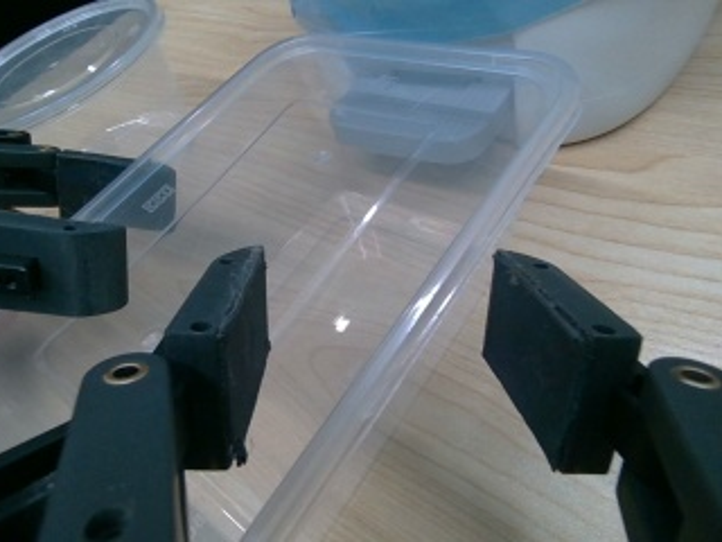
(1) Ranking the container at (312, 213) and the point at (222, 360) by distance from the camera, which comes out farther? Reply in plain English.
Solution: Probably the container at (312, 213).
(2) Are the camera and the point at (219, 387) more than 10 cm apart?
Solution: No
(3) Estimate the distance from the camera to the point at (565, 335). Reply in plain English.
Solution: Around 7.9 cm.
(4) camera to the point at (21, 249) distance pls
Reply in plain English.
Solution: Its depth is about 9.2 cm.
